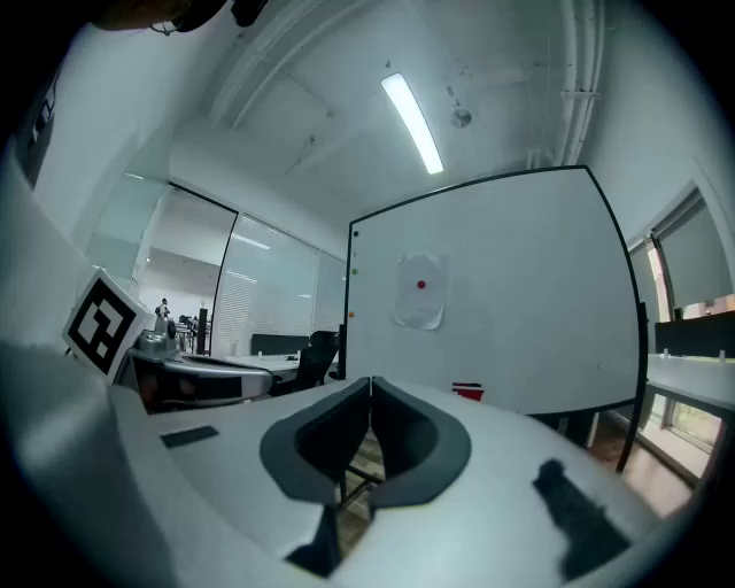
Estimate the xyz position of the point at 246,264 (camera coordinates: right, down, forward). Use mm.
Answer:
(-1397, -321, 1706)

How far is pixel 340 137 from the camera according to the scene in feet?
6.233

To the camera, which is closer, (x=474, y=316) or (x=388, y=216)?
(x=474, y=316)

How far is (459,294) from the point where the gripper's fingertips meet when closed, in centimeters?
56.0

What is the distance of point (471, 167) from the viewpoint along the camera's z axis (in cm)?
204.7

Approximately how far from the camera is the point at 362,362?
2.398ft

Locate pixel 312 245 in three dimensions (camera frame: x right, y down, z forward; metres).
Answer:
(-0.871, -0.734, 2.528)

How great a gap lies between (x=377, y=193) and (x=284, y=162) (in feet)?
5.459

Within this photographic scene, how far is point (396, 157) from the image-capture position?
2.198 metres

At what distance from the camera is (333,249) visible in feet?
9.827

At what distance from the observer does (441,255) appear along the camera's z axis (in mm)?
625

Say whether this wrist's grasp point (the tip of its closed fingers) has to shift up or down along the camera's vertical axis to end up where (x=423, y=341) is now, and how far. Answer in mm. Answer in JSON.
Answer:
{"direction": "down", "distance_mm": 124}

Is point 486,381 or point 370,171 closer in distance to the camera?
point 486,381

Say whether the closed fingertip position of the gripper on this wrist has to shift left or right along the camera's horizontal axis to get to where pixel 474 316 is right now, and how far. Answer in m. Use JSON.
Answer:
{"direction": "right", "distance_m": 0.356}

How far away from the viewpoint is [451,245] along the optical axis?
0.610m

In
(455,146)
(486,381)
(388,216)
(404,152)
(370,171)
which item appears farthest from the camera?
(370,171)

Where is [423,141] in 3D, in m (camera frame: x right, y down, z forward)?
(0.536, -1.526, 1.377)

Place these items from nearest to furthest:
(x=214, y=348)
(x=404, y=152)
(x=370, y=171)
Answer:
(x=214, y=348) < (x=404, y=152) < (x=370, y=171)

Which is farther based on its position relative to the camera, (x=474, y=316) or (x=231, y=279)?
(x=231, y=279)

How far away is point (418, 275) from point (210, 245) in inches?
82.00

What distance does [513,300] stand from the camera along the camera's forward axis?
0.460m

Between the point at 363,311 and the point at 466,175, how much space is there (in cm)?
285.7

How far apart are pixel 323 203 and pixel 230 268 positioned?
2.007 meters

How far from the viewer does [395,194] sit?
2903mm

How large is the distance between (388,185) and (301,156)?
1.510 m

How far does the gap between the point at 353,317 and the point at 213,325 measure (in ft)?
5.187

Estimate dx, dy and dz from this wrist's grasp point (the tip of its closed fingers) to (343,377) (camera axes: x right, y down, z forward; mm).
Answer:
(-116, 347, 664)
